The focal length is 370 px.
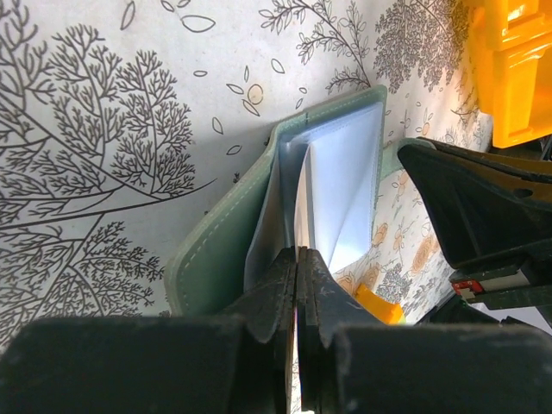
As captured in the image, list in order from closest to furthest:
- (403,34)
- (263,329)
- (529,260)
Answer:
(263,329) → (529,260) → (403,34)

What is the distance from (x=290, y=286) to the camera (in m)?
0.10

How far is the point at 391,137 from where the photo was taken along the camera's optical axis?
0.724ft

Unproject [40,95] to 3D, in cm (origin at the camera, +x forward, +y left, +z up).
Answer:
(9.0, 5.5, 2.6)

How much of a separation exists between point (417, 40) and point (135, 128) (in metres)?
0.17

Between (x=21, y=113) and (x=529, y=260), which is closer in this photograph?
(x=21, y=113)

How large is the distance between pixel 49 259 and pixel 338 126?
0.12 meters

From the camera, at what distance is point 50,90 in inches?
3.61

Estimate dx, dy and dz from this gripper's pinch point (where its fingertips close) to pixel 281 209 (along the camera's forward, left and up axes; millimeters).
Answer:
(9, 7, 19)

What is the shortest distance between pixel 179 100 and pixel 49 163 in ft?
0.13

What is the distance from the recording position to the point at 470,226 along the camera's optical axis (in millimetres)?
198

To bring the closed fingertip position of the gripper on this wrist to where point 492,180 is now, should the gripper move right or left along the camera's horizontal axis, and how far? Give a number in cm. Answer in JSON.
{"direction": "right", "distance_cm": 10.1}

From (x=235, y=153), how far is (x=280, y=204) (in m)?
0.03

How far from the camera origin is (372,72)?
182 mm

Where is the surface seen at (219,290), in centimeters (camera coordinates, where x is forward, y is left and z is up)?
(13.6, 2.0, -3.0)

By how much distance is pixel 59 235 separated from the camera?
105 mm

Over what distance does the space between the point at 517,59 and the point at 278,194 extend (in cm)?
18.1

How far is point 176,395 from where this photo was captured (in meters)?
0.03

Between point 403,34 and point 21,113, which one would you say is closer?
point 21,113

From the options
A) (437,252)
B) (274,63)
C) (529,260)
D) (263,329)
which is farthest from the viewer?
(437,252)

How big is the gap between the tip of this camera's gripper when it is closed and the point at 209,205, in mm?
41

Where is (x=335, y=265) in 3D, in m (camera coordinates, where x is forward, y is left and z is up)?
(0.206, -0.034, -0.033)

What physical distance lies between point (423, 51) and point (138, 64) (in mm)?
174

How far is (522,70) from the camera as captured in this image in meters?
0.23

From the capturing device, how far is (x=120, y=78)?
0.10 metres

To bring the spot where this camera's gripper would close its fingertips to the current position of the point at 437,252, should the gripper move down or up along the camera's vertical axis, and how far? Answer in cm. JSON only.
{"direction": "down", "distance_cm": 2.8}

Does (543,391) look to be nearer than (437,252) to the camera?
Yes
